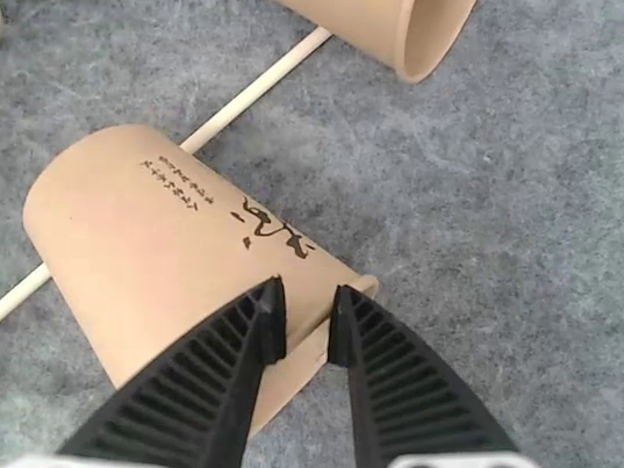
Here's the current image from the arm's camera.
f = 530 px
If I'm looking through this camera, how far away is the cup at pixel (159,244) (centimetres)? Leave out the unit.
13.7
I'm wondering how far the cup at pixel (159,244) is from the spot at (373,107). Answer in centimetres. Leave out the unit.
8.8
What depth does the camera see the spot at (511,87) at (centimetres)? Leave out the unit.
17.6
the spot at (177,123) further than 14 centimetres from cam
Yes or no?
Yes
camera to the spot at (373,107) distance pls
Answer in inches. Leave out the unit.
7.1
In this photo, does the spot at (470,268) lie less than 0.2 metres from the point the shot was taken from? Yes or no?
Yes
